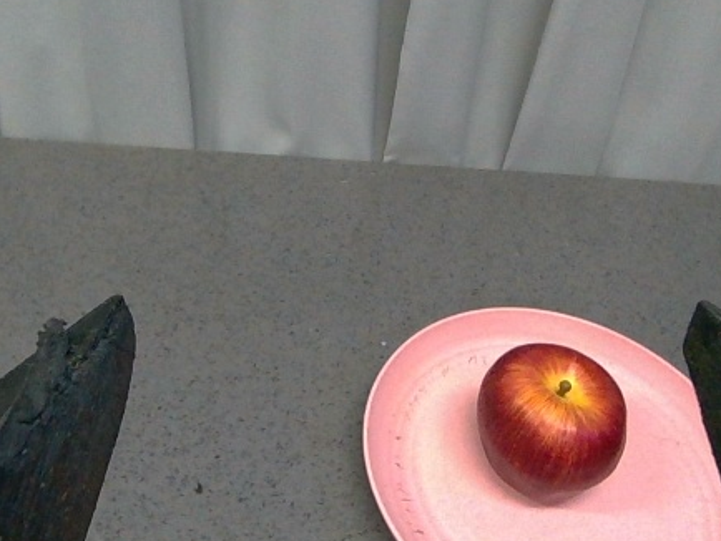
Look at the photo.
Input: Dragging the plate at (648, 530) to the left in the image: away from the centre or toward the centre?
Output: Toward the centre.
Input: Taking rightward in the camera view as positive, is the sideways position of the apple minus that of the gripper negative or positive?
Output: Positive.
